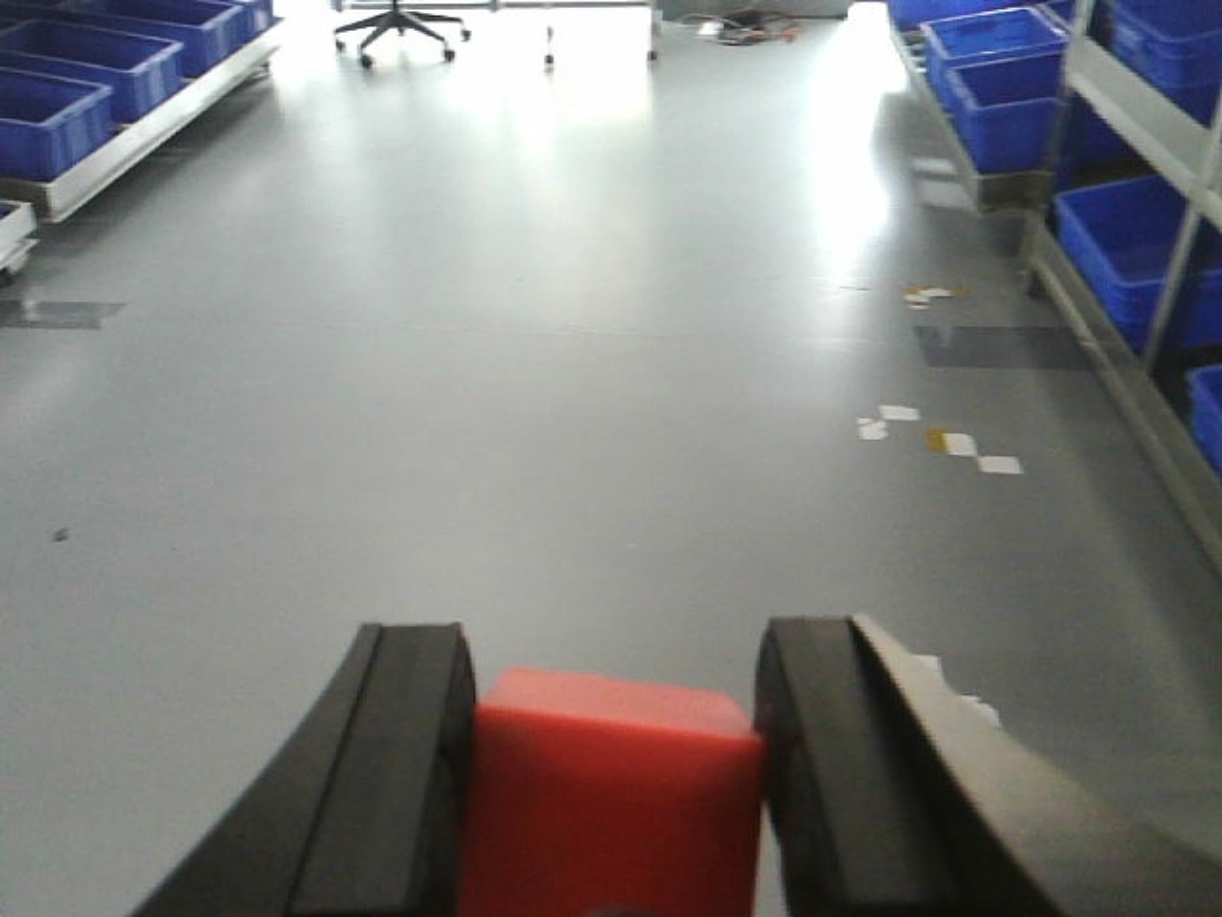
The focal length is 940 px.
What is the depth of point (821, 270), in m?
2.399
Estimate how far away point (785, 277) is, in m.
2.367
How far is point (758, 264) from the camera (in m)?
2.442
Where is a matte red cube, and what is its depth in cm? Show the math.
Pixel: (613, 788)
Endpoints: (470, 791), (758, 811)
Apparent span = sqrt((758 - 470)^2 + (811 - 791)^2) = 289 px
Real span ≈ 3.2 cm
Distance = focal length * real span / apparent span = 940 * 3.2 / 289 = 10.4 cm
